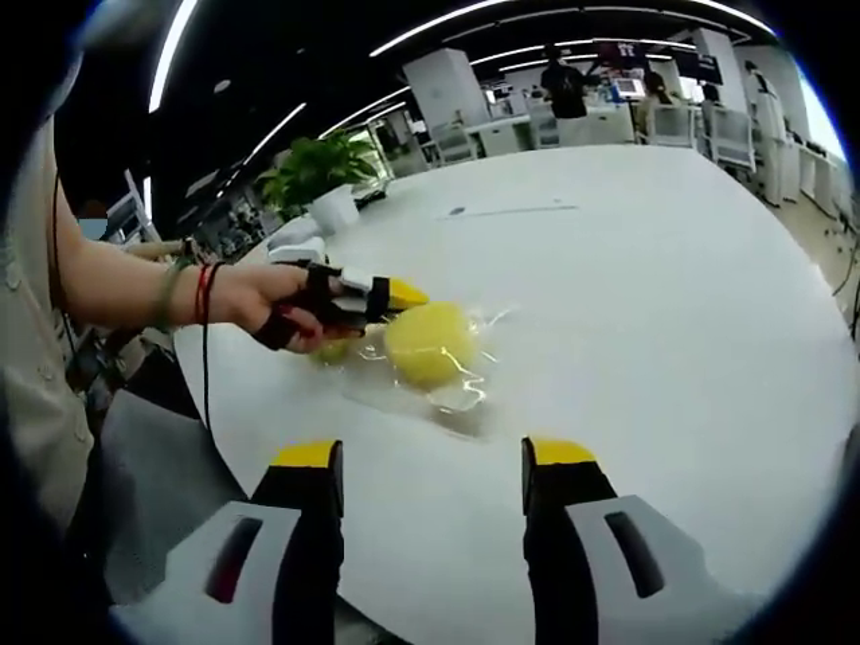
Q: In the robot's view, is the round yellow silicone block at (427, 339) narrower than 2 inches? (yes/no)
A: no
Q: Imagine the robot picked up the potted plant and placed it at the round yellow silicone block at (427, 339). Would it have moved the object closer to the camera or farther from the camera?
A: closer
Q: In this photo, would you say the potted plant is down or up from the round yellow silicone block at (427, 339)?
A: up
